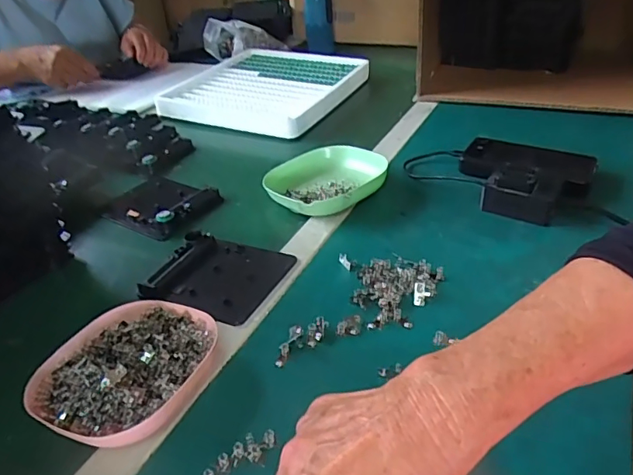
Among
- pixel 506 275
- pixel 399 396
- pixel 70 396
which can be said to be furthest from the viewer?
pixel 506 275

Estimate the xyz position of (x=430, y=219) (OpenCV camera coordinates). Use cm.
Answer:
(13.1, -2.1, 59.1)

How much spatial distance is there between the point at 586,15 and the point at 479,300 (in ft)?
2.43

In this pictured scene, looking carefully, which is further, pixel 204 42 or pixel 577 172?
pixel 204 42

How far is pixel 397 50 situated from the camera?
115.8cm

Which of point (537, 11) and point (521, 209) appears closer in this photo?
point (521, 209)

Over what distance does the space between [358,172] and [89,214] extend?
346 millimetres

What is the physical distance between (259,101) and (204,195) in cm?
28.3

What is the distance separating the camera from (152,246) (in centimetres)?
58.1

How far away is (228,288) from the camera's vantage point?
1.665 ft

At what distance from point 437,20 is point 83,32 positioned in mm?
764

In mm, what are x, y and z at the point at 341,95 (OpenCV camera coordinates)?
(44, -249, 899)

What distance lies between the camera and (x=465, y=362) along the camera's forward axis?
0.850 ft

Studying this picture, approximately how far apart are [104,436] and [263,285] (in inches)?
7.98

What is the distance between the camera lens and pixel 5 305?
0.52 m

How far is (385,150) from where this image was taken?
74.3cm

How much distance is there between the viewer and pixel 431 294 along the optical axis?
481 mm

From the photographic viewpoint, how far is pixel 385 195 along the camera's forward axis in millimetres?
623

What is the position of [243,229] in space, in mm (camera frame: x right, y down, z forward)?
(-87, -10, 607)

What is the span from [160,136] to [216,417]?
0.54 metres

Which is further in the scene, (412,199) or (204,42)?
(204,42)

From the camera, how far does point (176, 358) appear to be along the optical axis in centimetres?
41.6

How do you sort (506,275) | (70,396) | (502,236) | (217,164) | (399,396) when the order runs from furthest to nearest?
(217,164) > (502,236) > (506,275) > (70,396) > (399,396)
